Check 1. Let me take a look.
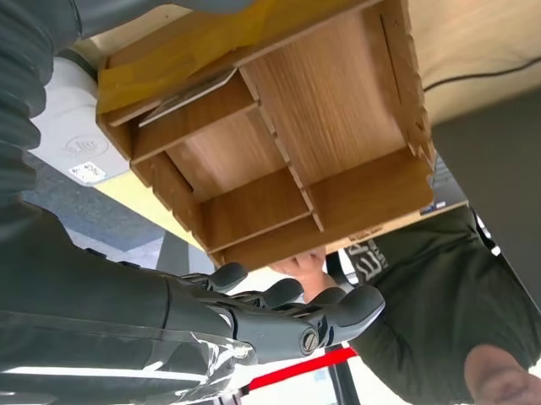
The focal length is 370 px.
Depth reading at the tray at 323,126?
around 30.3 cm
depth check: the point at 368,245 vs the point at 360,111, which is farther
the point at 368,245
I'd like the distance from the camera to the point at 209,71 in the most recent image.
around 22.4 cm
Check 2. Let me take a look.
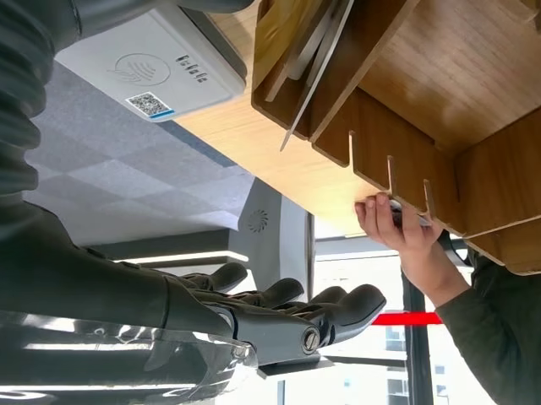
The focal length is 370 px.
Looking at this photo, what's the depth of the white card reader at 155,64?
around 20.7 cm
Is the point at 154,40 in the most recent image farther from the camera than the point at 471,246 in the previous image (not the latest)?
nope
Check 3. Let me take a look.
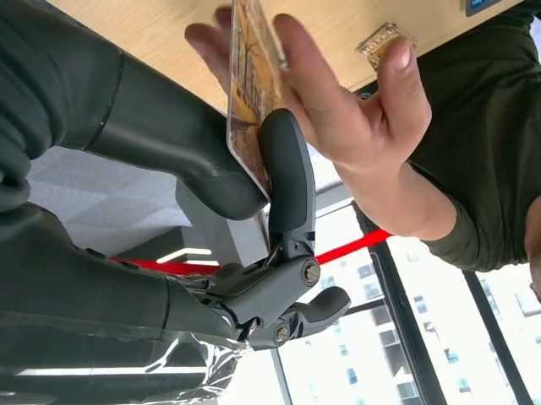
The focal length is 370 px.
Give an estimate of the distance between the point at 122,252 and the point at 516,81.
around 339.5 cm
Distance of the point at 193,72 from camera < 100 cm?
yep
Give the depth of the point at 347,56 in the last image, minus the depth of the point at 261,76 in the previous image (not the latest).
32.5 cm
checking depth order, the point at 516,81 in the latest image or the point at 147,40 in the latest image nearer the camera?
the point at 147,40 in the latest image
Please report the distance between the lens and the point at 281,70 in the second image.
around 15.1 cm
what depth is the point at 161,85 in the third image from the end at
around 23.7 cm
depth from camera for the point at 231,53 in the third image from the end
around 22.4 cm
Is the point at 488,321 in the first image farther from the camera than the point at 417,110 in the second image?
yep
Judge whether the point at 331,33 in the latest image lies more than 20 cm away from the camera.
yep
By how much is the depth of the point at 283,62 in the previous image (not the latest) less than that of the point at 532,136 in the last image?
45.3 cm
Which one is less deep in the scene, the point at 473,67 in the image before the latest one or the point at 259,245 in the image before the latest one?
the point at 473,67 in the image before the latest one
